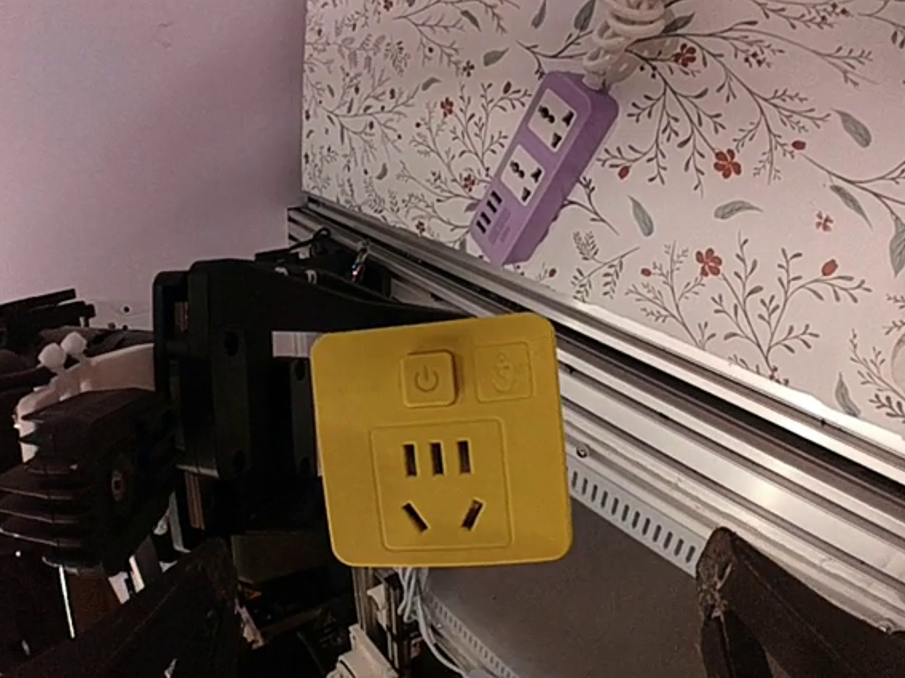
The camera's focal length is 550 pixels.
> Assuming the yellow cube adapter and the purple power strip were identical in real size, which would cover fewer pixels, the yellow cube adapter or the purple power strip?
The purple power strip
> If they were matching objects, which would take up fewer pixels in this wrist-camera shot, the yellow cube adapter or the purple power strip?
The purple power strip
